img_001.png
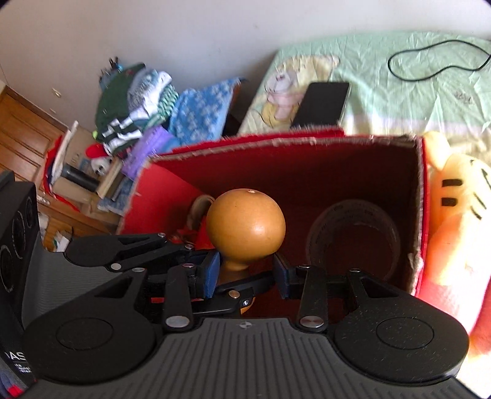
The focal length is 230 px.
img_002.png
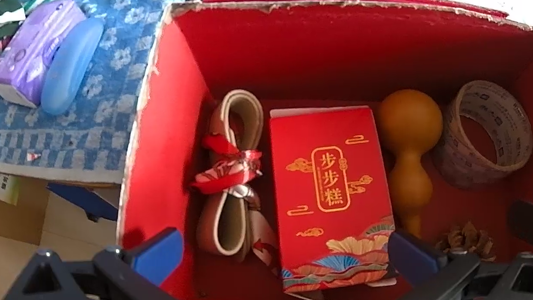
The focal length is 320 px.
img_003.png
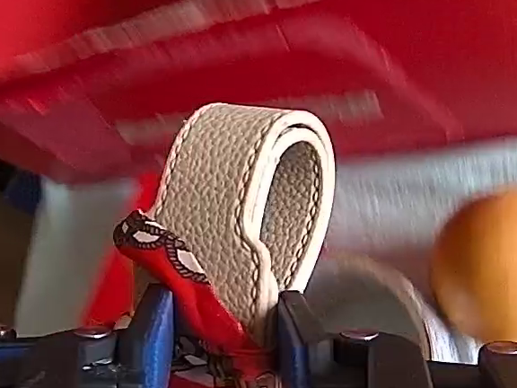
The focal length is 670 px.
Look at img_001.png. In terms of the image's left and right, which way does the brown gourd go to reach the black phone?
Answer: Right
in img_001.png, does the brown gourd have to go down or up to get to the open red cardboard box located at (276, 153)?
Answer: Up
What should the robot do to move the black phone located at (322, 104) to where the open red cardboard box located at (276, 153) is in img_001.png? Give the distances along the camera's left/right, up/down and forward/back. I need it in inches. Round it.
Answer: Left 4 inches, then down 4 inches, then back 5 inches
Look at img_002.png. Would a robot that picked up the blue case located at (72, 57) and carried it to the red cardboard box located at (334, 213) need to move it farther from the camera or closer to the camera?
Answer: Closer
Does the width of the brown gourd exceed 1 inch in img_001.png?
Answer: Yes
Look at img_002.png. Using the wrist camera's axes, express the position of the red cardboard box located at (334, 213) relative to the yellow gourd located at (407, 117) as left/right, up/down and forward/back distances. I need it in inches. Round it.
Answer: Left 2 inches, then down 3 inches, then back 1 inch
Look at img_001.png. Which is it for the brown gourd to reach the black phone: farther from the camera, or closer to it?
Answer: Farther
